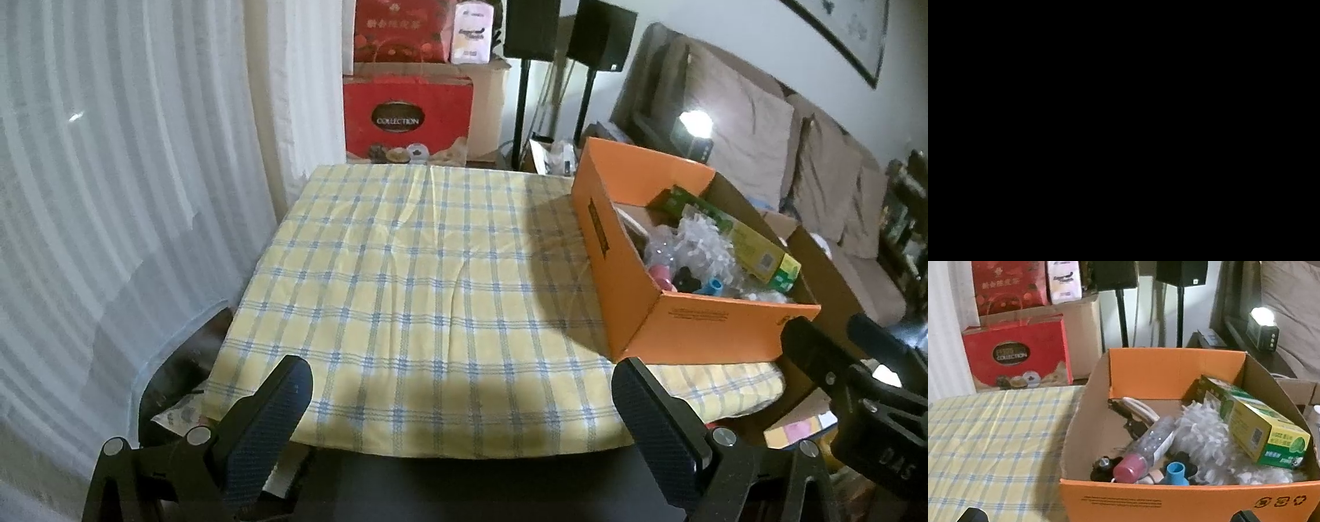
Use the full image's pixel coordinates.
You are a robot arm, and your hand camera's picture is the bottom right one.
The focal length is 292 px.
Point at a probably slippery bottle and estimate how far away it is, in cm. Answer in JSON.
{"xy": [1149, 443], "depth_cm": 33.3}
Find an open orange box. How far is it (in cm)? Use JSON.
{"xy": [1192, 513], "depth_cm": 23.0}
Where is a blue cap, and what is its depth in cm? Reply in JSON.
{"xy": [1177, 473], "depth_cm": 25.9}
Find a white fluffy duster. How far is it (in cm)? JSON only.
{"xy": [1204, 443], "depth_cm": 31.4}
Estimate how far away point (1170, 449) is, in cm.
36.4
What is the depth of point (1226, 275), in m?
1.031
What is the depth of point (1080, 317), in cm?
82.8
